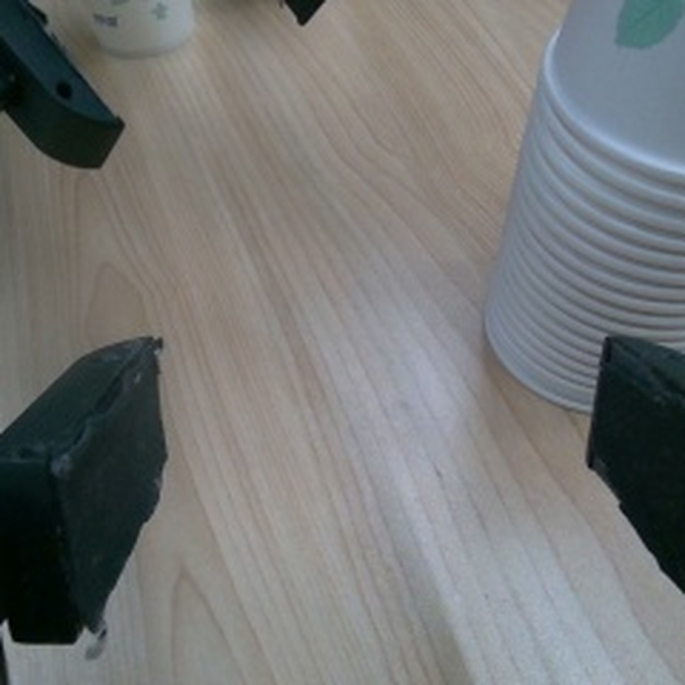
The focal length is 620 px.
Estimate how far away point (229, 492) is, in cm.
18.9
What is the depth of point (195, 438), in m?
0.200
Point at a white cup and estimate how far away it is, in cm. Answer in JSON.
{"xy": [141, 35], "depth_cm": 32.2}
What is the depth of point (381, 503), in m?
0.184
